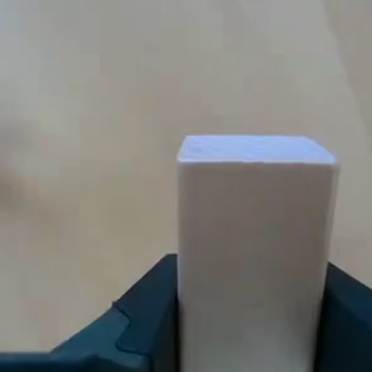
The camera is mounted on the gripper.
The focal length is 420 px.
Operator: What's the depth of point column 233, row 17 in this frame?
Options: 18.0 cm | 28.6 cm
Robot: 18.0 cm
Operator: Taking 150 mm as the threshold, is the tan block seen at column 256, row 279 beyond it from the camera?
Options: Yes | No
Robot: No
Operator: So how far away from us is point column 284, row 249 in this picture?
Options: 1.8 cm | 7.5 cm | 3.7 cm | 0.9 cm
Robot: 7.5 cm
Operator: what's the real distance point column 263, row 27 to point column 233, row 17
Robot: 1.4 cm
